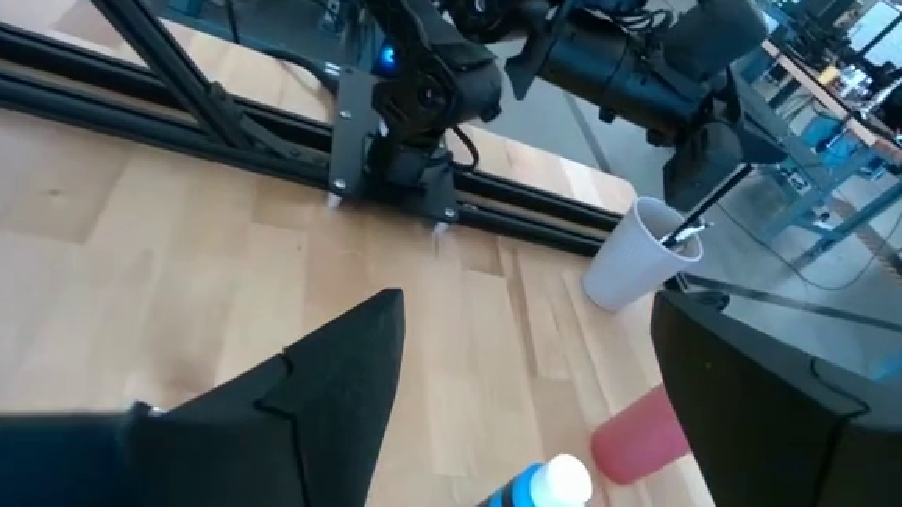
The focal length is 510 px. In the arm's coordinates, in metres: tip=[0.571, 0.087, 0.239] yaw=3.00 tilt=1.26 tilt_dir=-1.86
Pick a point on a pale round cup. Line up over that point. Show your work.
Pale round cup: pixel (643, 253)
Spot straight below the gripper: below the image
Error right in the image ~ 0.233 m
Error up in the image ~ 0.283 m
Image right, in the arm's axes = (cos(yaw), sin(yaw)) = (cos(3.00), sin(3.00)) = (-0.990, 0.141)
Image up, in the arm's axes = (-sin(yaw), cos(yaw)) = (-0.141, -0.990)
Move = error right * image right + error up * image up = 0.233 * (-0.990, 0.141) + 0.283 * (-0.141, -0.990) = (-0.271, -0.247) m
New position = tip + move = (0.571, 0.087) + (-0.271, -0.247) = (0.300, -0.160) m
Distance to move = sqrt((-0.271)**2 + (-0.247)**2) = 0.367 m
Already lined up (within 0.02 m)? 0.367 >= 0.02, so no
